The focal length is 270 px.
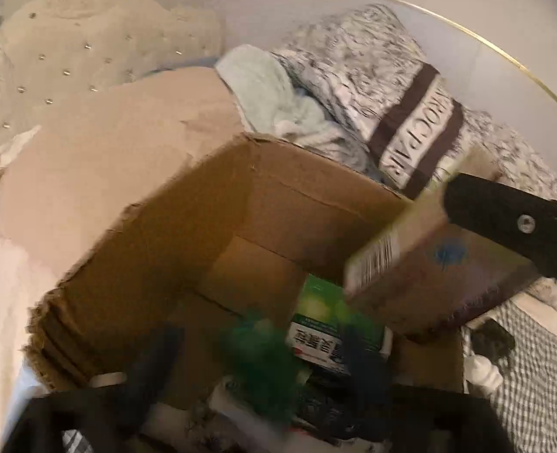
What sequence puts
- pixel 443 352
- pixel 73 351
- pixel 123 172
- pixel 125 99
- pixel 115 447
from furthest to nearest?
pixel 125 99 > pixel 123 172 > pixel 443 352 > pixel 73 351 > pixel 115 447

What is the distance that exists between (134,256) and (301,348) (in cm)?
13.4

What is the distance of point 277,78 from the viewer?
19.93 inches

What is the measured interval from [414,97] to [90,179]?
52.8cm

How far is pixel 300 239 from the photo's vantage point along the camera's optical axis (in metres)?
0.31

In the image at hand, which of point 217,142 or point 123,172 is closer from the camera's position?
point 123,172

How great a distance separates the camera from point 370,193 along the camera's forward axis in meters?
0.25

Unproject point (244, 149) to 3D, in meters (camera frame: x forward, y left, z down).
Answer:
(0.253, 0.032, -0.076)

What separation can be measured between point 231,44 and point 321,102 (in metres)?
1.13

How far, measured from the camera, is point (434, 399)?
0.196 feet

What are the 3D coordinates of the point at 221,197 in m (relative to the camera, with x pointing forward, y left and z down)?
(0.254, 0.055, -0.028)

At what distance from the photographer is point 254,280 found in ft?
1.00

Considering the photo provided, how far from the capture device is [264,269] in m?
0.32

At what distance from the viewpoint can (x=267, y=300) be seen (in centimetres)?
28.7

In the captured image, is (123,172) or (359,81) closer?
(123,172)

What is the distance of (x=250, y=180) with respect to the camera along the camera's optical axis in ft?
0.95

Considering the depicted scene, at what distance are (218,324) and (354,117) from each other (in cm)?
40.1

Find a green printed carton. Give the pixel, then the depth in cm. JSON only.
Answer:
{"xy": [324, 311], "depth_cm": 20.4}
